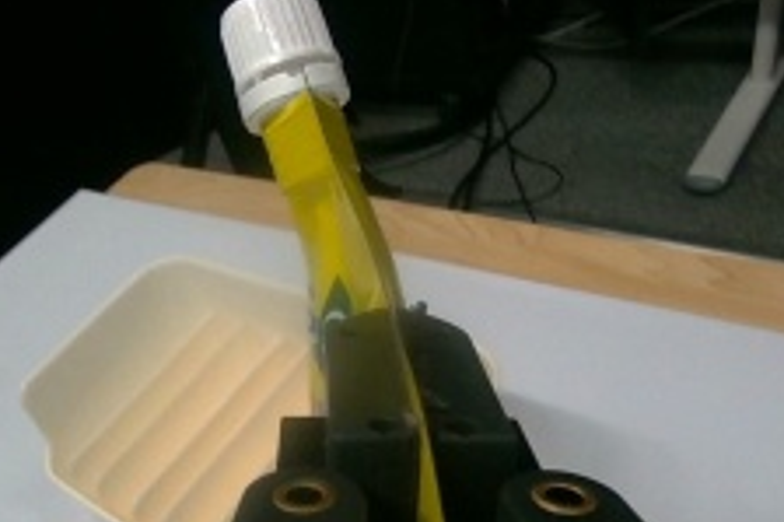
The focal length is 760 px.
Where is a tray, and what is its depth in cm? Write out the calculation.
Location: (159, 404)
Opposite edges: (97, 507), (243, 277)
Span in the image = sqrt((243 - 97)**2 + (507 - 277)**2) = 272 px
Physical span ~ 14.6 cm
Distance = focal length * physical span / span in the image = 760 * 14.6 / 272 = 40.8 cm
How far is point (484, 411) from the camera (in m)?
0.086
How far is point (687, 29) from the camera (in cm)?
182.0
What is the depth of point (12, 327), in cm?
61.3
